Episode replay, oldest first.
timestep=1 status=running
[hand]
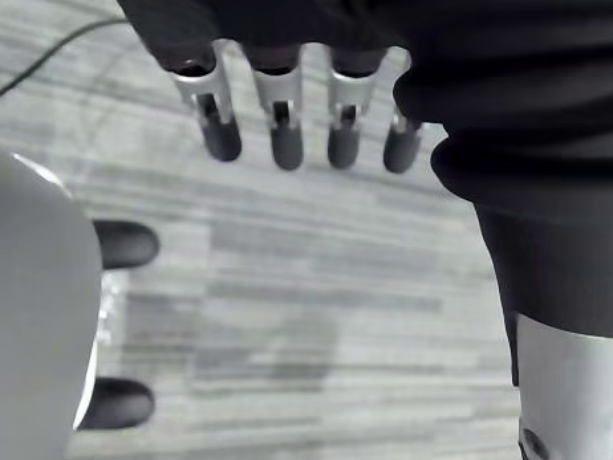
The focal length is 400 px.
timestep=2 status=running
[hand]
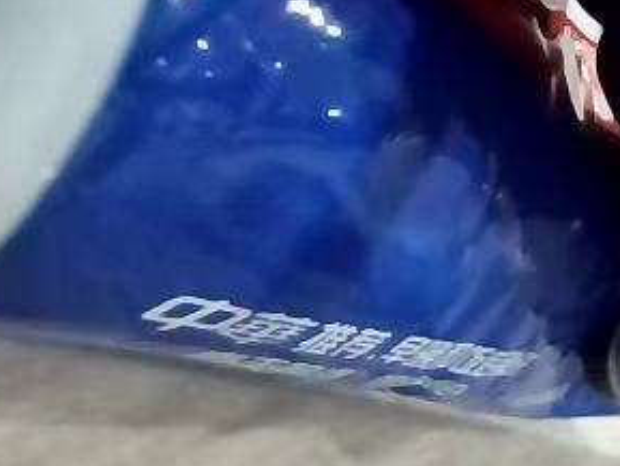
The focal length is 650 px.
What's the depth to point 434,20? around 6.4 cm
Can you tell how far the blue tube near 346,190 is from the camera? around 6.6 cm
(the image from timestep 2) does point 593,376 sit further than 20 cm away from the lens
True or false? false
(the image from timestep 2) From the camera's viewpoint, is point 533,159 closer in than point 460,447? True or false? true
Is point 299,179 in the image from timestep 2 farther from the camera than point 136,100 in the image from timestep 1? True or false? false
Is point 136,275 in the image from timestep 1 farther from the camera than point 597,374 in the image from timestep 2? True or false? true
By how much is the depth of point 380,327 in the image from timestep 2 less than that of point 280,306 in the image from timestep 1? 58.5 cm
